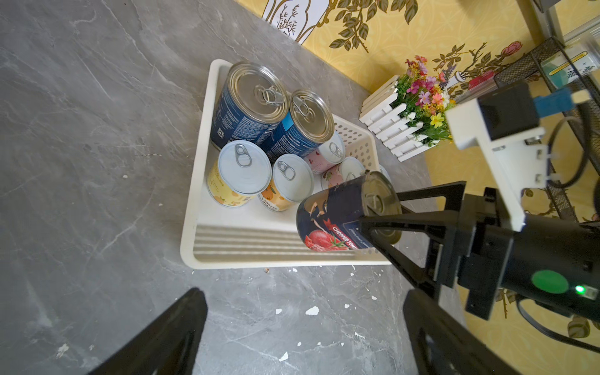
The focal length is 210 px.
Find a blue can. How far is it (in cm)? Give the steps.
Location: (251, 111)
Edge pixels: (241, 139), (266, 67)
Size in the image = √((266 - 241)² + (139 - 67)²) = 76 px
Actual size ≈ 9.9 cm
Distance = focal length × actual size / size in the image = 210 × 9.9 / 76 = 27.4 cm
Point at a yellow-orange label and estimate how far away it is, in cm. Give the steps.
Location: (232, 199)
Edge pixels: (209, 172), (242, 204)
Size in the image = √((242 - 209)² + (204 - 172)²) = 46 px
Actual size ≈ 6.0 cm
Distance = focal length × actual size / size in the image = 210 × 6.0 / 46 = 27.4 cm
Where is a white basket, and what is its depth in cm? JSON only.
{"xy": [247, 236], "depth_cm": 31.8}
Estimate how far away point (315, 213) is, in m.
0.249
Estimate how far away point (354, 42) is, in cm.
58.7
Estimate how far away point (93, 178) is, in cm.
24.0
